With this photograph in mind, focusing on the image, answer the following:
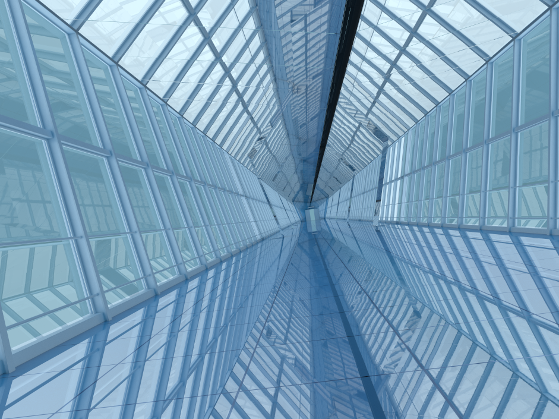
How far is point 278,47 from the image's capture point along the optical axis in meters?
8.51

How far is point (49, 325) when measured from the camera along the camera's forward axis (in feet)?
108

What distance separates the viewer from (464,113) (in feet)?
52.3

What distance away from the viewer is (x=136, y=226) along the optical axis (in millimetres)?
8339

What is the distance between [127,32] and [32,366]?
571 centimetres

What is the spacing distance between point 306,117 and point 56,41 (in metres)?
30.9

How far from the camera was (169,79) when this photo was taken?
1154cm

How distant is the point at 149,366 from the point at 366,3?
5022 mm

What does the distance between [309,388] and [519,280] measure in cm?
332

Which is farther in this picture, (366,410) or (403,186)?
(403,186)

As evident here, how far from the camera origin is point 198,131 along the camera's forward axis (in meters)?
19.4

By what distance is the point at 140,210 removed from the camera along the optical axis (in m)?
25.6

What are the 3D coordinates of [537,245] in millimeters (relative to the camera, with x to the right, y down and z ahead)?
(4086, 519, 8492)

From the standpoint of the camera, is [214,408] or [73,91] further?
[73,91]

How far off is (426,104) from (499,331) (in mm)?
16138

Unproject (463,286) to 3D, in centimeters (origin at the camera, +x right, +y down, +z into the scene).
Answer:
(186, 73, 557)

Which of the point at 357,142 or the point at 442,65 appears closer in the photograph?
the point at 442,65

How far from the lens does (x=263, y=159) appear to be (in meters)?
28.5

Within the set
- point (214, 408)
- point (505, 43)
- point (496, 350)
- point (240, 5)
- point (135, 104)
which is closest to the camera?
point (214, 408)

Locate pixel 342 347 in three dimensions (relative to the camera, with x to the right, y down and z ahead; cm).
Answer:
(42, 87, 378)

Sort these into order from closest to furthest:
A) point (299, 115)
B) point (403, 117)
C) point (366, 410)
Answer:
point (366, 410) → point (299, 115) → point (403, 117)

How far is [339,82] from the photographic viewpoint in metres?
11.3

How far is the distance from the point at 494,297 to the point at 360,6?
4228 millimetres
